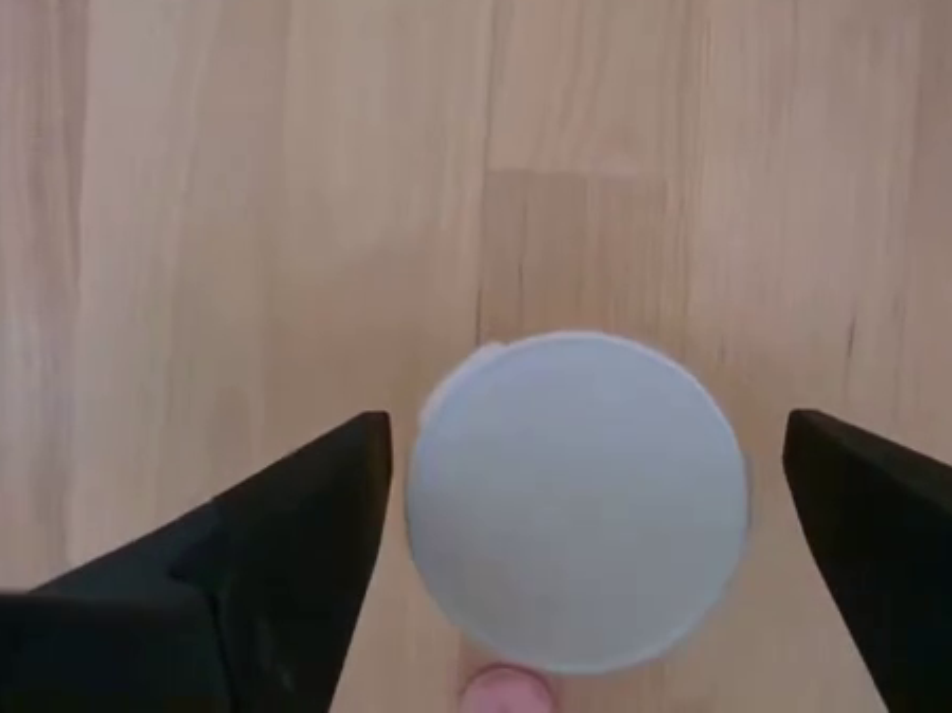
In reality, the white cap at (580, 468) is 43mm wide.
